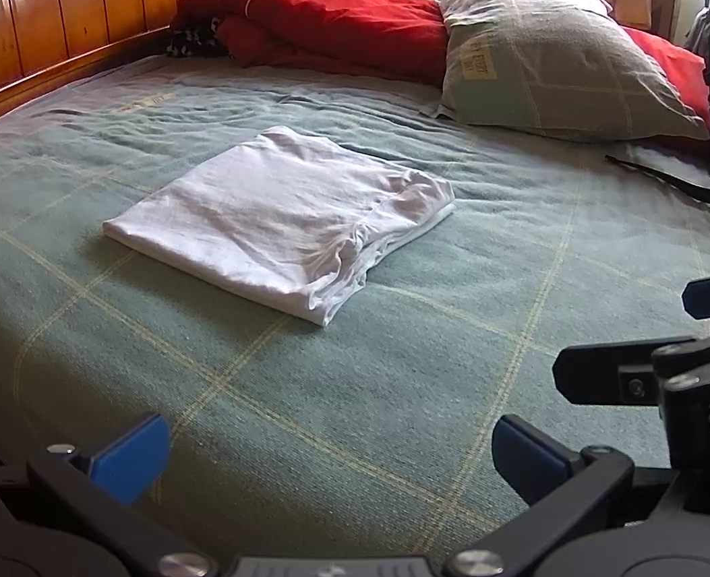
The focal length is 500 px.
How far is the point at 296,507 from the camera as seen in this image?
0.831ft

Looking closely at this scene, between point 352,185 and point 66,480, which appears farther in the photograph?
point 352,185

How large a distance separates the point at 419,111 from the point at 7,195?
0.608 m

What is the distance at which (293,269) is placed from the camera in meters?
0.388

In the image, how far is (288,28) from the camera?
0.921 m

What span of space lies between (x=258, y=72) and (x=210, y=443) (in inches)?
33.89

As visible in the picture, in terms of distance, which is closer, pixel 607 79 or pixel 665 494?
pixel 665 494

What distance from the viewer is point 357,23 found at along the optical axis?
881mm

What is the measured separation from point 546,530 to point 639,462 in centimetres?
25.6

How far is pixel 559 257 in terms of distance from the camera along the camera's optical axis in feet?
1.465

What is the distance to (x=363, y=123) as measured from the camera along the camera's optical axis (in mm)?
692

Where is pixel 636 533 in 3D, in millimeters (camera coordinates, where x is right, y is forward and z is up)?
(44, 62, -37)

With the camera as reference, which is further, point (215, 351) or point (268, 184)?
point (268, 184)

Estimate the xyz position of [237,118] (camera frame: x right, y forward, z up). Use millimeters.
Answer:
(-170, 697, 251)

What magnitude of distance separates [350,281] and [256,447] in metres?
0.147

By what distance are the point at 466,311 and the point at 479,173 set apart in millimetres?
273

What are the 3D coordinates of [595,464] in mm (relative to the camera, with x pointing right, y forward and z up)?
(48, 88, -35)

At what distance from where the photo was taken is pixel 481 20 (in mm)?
807

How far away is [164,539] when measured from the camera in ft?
0.214

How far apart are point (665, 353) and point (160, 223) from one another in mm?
411

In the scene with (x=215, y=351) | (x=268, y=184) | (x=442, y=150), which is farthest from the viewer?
(x=442, y=150)

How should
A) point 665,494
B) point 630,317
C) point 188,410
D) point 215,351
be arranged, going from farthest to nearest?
point 630,317
point 215,351
point 188,410
point 665,494

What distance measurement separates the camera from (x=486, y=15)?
81.4 centimetres
